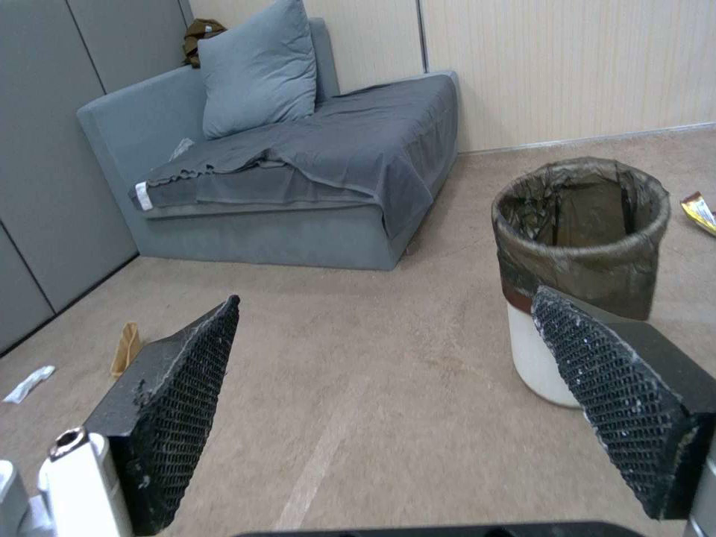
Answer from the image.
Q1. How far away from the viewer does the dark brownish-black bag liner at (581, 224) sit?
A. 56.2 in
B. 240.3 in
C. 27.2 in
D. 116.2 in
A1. C

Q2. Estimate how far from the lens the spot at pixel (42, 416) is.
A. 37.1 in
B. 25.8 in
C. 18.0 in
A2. A

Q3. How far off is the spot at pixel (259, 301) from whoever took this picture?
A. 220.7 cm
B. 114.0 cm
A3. B

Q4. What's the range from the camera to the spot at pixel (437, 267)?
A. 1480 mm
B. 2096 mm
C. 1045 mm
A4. C

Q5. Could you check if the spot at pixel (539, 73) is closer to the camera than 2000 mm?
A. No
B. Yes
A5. B

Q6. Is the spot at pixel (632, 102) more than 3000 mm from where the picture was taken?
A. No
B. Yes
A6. A

